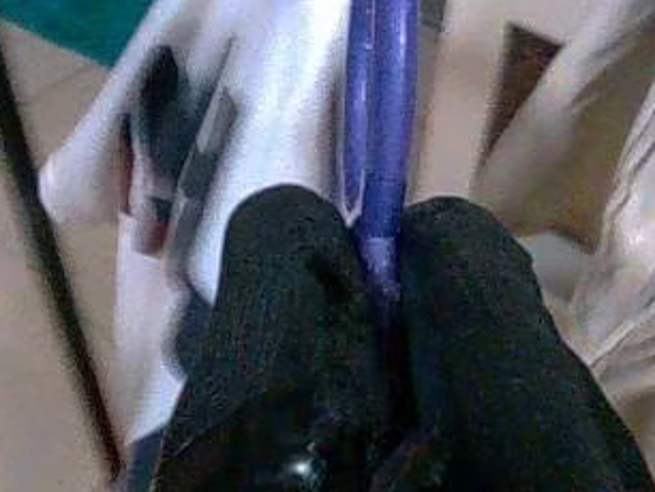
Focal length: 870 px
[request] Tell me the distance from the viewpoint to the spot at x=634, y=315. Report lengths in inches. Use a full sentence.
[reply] From where the picture was taken, the spot at x=634, y=315 is about 13.2in away.
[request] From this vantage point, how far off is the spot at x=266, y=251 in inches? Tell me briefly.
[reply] The spot at x=266, y=251 is at a depth of 3.1in.
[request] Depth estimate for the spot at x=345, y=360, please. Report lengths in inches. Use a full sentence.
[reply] The estimated depth of the spot at x=345, y=360 from the camera is 2.7in.
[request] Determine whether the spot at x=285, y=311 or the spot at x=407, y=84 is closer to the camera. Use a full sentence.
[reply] Between the spot at x=285, y=311 and the spot at x=407, y=84, the one that comes first in depth is the spot at x=285, y=311.
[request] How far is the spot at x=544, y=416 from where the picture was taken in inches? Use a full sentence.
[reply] Relative to the camera, the spot at x=544, y=416 sits at a depth of 2.6in.
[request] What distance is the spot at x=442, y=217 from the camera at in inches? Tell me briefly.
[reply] The depth at the spot at x=442, y=217 is 3.5in.
